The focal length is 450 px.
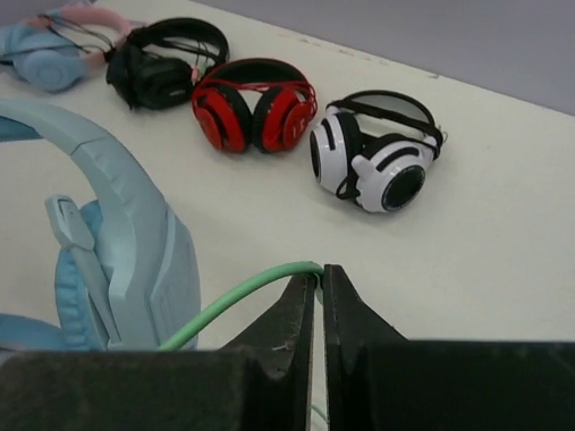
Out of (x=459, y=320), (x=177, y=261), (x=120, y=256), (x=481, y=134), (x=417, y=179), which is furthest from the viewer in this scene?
(x=481, y=134)

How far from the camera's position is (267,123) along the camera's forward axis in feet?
1.838

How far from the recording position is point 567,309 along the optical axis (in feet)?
1.549

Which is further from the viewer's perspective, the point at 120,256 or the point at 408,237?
the point at 408,237

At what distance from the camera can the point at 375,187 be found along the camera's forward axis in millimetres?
494

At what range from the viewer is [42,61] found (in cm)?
66.7

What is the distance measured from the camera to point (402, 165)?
1.602 feet

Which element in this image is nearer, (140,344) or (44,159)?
(140,344)

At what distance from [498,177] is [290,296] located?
54.2 centimetres

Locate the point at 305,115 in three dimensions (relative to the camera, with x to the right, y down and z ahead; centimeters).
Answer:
(2.5, -13.5, 59.4)

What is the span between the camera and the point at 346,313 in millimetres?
97

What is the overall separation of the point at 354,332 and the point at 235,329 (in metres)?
0.429

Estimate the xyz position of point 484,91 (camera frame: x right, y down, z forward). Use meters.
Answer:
(0.303, -0.191, 0.655)

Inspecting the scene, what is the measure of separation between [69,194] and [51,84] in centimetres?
20.3

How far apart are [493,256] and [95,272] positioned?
0.441 m

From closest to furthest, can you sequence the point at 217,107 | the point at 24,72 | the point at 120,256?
the point at 120,256, the point at 217,107, the point at 24,72

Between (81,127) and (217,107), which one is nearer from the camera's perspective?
(81,127)

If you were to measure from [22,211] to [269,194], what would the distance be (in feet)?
1.062

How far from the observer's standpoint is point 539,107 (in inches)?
24.85

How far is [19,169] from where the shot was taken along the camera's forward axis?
0.644 metres

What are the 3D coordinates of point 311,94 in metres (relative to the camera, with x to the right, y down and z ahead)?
(0.033, -0.167, 0.610)

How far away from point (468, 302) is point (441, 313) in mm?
35

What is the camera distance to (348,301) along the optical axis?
105 millimetres
